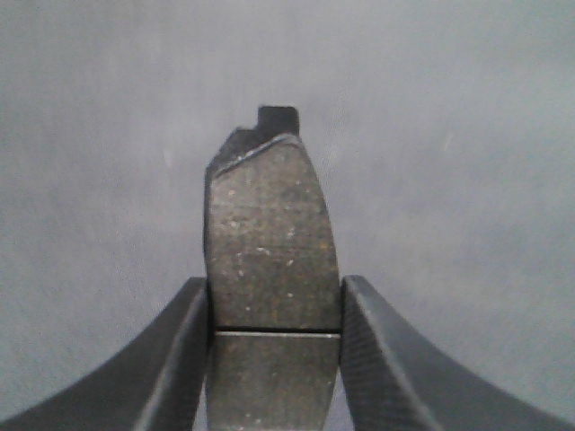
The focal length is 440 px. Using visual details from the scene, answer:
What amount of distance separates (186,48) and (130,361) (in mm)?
478

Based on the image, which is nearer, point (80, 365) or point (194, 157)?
point (80, 365)

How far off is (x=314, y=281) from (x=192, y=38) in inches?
18.17

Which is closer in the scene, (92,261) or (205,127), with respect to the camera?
(92,261)

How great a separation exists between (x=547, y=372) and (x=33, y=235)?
1.332ft

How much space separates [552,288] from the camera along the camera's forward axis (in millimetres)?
362

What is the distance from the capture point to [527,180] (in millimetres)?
425

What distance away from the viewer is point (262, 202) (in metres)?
0.121

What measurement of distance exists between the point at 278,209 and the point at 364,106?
1.225 ft

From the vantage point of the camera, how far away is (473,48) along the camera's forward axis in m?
0.538

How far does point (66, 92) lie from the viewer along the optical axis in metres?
0.454

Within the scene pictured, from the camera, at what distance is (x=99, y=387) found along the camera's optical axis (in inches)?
2.69

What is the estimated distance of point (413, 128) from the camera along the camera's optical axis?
1.492 feet

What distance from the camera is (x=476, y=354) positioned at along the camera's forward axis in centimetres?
32.8

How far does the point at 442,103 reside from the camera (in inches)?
18.82

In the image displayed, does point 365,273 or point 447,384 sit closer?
point 447,384

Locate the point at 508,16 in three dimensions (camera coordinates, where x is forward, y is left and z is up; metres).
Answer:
(0.582, -0.301, 0.235)

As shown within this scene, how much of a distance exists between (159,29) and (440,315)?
1.414 feet

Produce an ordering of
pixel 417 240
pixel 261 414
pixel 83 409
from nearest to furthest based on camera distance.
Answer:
1. pixel 83 409
2. pixel 261 414
3. pixel 417 240

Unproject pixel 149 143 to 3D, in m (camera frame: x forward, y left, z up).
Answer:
(0.423, 0.122, 0.051)

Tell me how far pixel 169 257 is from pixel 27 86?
0.253 meters

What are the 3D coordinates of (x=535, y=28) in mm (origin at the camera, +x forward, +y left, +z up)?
(571, -328, 215)

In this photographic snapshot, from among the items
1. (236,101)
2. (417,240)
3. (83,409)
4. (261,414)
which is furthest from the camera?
(236,101)
